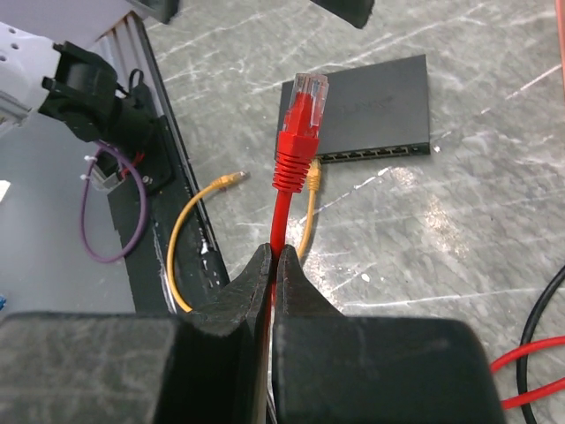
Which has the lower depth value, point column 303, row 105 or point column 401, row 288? point column 303, row 105
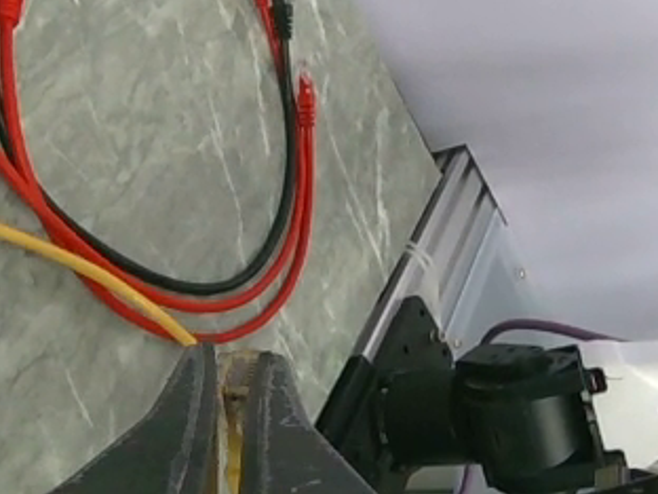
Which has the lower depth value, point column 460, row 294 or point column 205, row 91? point column 205, row 91
